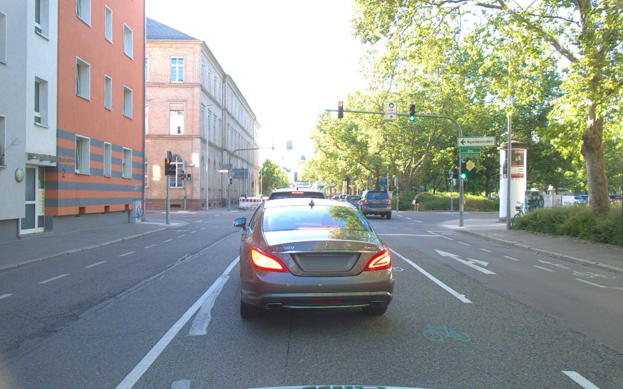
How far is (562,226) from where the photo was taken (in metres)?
18.3

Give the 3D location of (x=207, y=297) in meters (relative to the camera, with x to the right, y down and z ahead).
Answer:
(-1.66, 1.53, 7.92)

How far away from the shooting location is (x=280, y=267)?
18.6 feet

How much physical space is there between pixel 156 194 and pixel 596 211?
1385 inches

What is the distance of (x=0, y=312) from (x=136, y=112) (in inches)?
802

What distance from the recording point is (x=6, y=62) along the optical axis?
1473 centimetres

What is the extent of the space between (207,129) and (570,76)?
31.7 metres

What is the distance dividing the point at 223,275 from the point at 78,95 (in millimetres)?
12651

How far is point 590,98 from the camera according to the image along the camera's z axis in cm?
1503

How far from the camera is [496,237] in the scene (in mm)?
19160

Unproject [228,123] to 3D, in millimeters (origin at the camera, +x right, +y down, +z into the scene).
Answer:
(-9780, -7128, 58015)

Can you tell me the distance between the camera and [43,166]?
17.1 meters

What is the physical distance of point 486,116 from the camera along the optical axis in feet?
150

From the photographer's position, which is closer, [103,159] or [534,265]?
[534,265]

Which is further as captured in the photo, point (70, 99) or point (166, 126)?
point (166, 126)

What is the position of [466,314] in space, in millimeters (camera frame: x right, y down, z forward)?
(1950, 1533, 6834)

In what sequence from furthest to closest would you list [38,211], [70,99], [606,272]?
[70,99], [38,211], [606,272]

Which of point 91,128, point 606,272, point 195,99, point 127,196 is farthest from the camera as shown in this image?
point 195,99

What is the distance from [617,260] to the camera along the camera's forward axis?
1258 cm

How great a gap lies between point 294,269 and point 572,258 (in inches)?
418

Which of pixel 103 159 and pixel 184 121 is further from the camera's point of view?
pixel 184 121

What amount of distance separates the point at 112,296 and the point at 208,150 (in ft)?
135

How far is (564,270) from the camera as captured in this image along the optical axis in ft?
37.5
